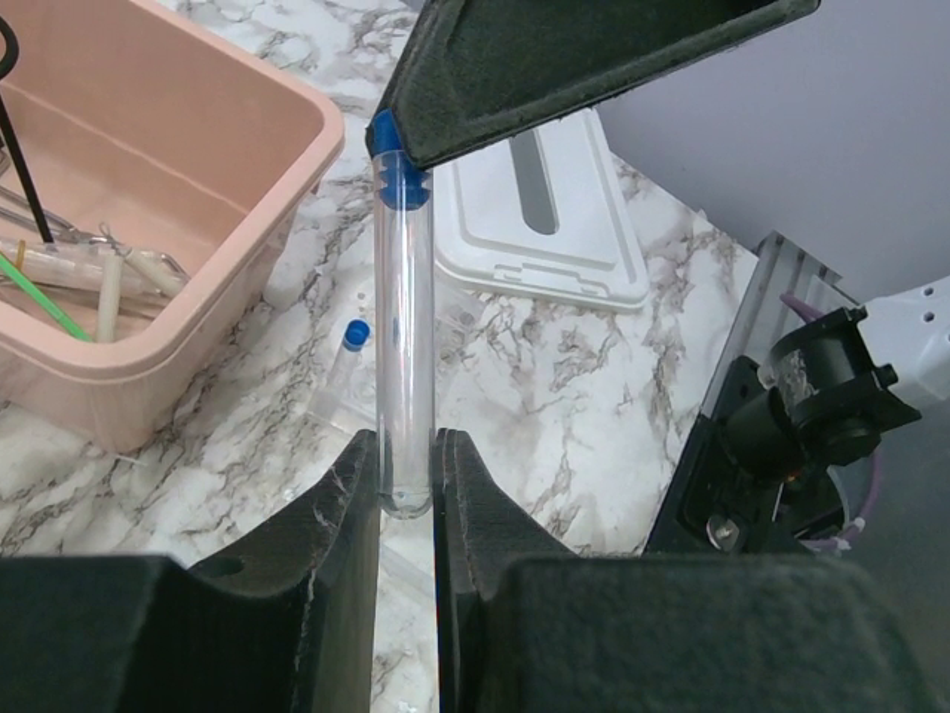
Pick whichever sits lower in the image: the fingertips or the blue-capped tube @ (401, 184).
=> the fingertips
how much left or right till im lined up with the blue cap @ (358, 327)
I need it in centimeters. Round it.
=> left by 4 cm
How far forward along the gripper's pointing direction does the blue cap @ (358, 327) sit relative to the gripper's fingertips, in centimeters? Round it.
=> 17 cm
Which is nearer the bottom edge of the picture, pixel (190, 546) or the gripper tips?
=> pixel (190, 546)
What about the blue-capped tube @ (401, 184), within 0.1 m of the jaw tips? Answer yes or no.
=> yes
